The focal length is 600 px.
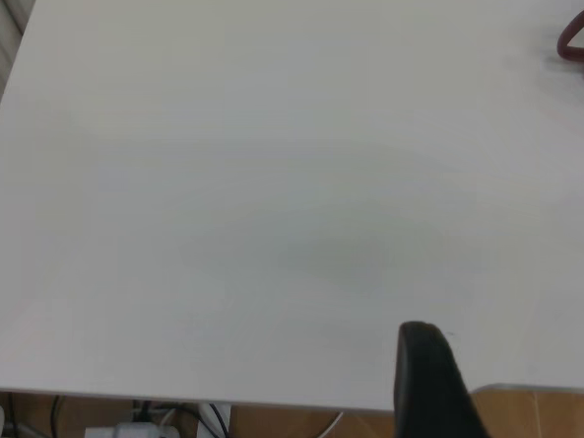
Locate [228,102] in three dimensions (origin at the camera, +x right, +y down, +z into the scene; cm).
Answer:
(-5.9, -11.0, 56.9)

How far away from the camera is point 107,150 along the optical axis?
0.547 m

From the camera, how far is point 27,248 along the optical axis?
0.506 m

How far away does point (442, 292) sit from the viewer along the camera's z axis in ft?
1.586

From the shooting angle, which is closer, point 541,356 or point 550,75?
point 541,356

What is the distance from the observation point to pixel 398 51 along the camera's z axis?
592mm

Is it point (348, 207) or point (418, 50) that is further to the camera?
point (418, 50)

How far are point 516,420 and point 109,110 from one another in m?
0.926

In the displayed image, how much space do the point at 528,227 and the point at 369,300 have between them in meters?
0.150

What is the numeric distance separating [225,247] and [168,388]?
121mm

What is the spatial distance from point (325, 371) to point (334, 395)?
0.019 m

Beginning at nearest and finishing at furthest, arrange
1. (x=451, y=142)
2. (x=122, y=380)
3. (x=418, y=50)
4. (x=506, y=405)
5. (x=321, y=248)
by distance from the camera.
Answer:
(x=122, y=380) → (x=321, y=248) → (x=451, y=142) → (x=418, y=50) → (x=506, y=405)

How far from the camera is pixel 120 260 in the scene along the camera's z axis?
1.640ft

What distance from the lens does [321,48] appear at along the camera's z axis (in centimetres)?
59.5

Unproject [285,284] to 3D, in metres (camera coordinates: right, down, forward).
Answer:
(-0.006, 0.053, 0.489)

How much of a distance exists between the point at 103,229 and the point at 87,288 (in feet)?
0.174

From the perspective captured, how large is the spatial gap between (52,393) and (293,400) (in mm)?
180

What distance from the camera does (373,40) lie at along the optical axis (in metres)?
0.598

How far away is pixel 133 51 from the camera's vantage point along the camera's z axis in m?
0.596

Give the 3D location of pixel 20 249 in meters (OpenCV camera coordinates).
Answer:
(-0.226, 0.025, 0.506)

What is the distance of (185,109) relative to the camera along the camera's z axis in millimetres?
566

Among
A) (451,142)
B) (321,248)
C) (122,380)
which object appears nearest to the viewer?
(122,380)
